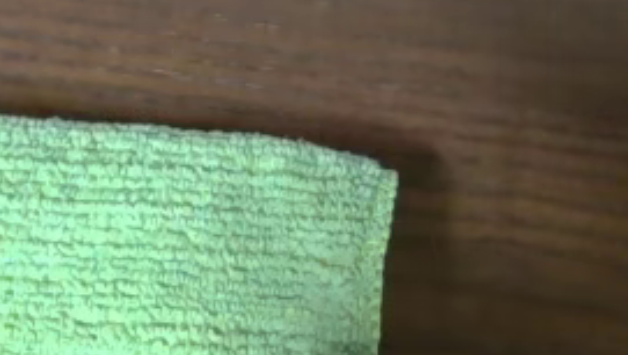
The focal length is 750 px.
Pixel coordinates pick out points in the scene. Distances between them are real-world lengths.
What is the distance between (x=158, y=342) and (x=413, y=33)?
0.337 feet

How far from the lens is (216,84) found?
0.187m

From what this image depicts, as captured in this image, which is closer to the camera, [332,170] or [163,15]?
[332,170]

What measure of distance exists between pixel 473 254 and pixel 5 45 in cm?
12.7

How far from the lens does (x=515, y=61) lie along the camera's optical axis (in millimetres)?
189

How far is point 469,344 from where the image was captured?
0.163 m

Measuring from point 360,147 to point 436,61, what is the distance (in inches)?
1.19

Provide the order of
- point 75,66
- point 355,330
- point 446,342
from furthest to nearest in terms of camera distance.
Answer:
1. point 75,66
2. point 446,342
3. point 355,330

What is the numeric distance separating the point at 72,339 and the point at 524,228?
101mm

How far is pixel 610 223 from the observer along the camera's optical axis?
0.173 m

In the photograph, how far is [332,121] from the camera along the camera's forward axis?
0.600 ft

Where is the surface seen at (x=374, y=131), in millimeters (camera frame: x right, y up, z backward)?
(15, 11, -182)

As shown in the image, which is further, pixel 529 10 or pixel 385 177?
pixel 529 10

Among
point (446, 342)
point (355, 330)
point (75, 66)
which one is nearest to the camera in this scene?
point (355, 330)

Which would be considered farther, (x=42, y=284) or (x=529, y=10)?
(x=529, y=10)

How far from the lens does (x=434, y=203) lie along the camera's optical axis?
175mm

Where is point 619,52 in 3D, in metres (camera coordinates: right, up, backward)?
(0.076, 0.031, -0.189)

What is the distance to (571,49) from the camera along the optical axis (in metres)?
0.190

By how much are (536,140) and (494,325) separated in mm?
46

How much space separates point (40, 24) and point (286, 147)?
0.092 m

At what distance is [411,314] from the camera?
0.543 ft

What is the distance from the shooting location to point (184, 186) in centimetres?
13.6

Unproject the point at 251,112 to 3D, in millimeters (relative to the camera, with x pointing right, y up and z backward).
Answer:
(-15, 15, -184)
